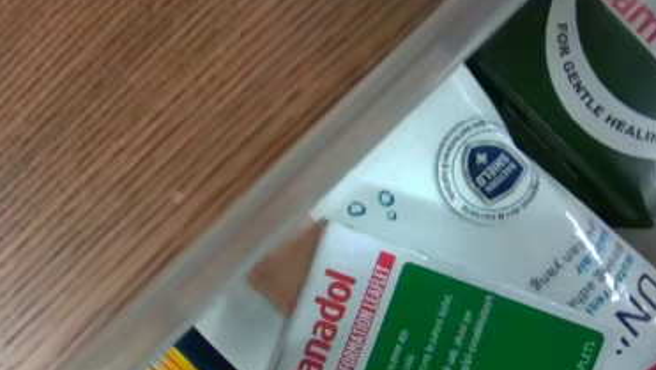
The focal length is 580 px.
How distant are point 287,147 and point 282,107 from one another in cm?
1.1

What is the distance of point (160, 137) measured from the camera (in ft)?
0.495

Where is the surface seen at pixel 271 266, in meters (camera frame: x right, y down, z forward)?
(-0.012, 0.017, 0.119)

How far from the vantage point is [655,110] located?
145 millimetres

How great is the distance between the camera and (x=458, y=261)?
0.122 metres

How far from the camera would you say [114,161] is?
0.149 meters

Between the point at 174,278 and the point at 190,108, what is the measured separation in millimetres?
46

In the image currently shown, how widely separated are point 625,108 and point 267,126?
8.5 cm

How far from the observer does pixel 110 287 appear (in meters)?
0.147

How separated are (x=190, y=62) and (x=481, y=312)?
0.096m

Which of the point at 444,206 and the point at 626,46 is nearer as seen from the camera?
the point at 444,206

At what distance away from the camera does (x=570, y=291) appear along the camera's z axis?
12.5 cm

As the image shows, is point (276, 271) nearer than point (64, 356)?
Yes

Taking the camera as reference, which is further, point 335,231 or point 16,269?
point 16,269

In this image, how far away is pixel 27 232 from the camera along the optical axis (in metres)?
0.144

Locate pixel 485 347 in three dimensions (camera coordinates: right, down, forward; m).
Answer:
(0.031, 0.032, 0.118)

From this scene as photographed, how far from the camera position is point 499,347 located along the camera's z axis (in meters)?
0.118

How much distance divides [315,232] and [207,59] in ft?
0.208

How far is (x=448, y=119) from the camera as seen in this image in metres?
0.124

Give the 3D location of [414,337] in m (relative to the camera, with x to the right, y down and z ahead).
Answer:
(0.017, 0.030, 0.116)
